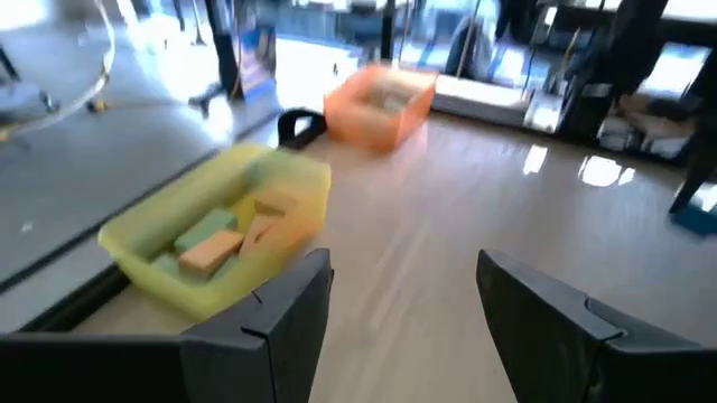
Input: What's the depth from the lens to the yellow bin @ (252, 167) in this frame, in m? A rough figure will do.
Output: 0.43 m
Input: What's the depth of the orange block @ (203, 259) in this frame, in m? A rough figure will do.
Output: 0.32 m
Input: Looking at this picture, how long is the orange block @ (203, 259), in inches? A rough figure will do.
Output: 2 in
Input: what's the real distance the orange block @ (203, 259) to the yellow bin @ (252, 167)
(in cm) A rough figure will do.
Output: 14 cm
